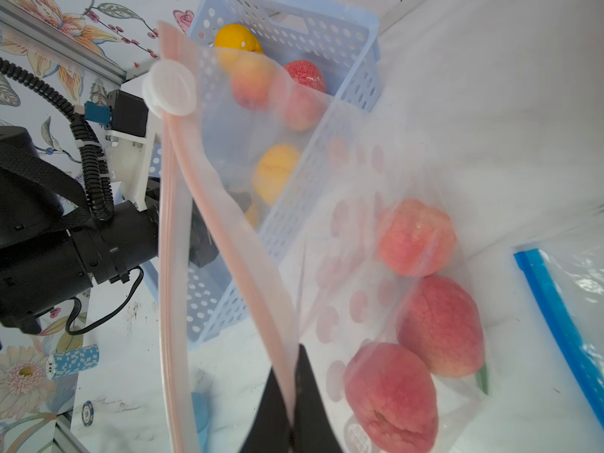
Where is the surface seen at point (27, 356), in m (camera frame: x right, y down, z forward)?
(-0.558, 0.247, 0.493)

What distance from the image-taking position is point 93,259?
18.4 centimetres

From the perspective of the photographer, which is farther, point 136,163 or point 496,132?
point 496,132

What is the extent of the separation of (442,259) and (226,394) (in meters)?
0.305

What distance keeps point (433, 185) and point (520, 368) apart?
5.89 inches

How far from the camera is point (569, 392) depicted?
0.644 feet

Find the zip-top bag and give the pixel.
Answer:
[366,219]

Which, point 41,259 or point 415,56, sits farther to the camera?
point 415,56

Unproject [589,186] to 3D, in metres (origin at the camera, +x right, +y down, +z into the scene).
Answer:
(0.213, -0.028, 0.199)

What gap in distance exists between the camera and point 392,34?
27.5 centimetres

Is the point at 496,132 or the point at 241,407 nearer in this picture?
the point at 496,132

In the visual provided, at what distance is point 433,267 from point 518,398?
110 mm

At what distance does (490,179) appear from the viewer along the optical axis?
0.742 ft

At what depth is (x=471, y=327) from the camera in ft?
0.609

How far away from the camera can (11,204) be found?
0.468 ft

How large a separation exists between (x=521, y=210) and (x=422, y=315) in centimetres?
11.6

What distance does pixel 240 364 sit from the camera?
32.9cm

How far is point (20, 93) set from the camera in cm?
45.7
